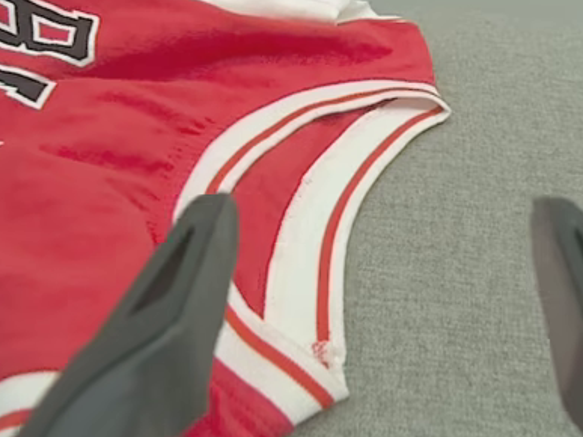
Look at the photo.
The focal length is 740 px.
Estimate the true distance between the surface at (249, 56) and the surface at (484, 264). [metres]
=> That's roughly 0.134 metres.
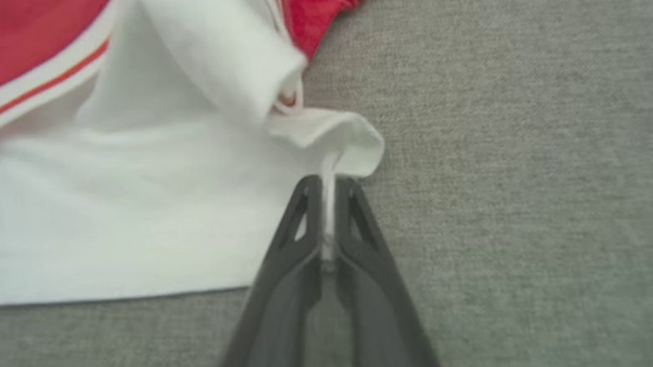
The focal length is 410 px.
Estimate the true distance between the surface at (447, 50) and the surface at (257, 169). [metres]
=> That's roughly 0.068 metres.
